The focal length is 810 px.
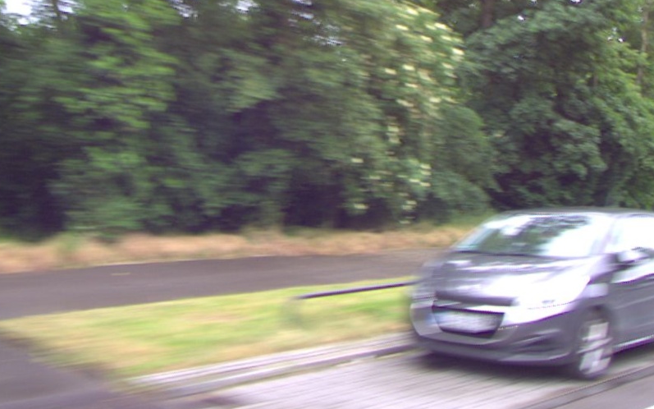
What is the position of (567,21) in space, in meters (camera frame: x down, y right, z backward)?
(-5.07, 6.76, -25.14)

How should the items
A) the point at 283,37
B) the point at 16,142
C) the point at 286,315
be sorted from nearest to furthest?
1. the point at 286,315
2. the point at 283,37
3. the point at 16,142

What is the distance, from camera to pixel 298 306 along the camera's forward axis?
30.8 ft

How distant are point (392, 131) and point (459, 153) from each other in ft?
17.8

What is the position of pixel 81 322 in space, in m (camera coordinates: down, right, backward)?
(1.17, -2.50, -8.05)

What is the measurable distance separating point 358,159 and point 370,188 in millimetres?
1481

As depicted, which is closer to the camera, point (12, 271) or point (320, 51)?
point (12, 271)

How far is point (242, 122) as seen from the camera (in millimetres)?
17098

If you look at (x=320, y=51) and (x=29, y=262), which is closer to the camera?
(x=29, y=262)

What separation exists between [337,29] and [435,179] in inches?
182

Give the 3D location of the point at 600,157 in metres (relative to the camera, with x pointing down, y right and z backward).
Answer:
(-1.35, 7.91, -26.14)

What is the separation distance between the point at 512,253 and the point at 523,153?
65.8 ft

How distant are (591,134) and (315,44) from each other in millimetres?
11545

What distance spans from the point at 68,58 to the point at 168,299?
541 cm

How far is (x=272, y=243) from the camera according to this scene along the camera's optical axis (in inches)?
639

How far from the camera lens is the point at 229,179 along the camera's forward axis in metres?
15.9

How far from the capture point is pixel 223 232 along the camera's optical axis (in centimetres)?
1629

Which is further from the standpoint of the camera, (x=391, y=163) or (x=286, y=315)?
(x=391, y=163)

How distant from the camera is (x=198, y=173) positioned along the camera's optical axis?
15.2m

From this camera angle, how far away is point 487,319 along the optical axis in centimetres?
735

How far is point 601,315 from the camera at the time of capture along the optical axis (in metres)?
7.64

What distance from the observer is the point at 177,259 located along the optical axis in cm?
1393

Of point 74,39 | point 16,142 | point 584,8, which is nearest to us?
point 74,39
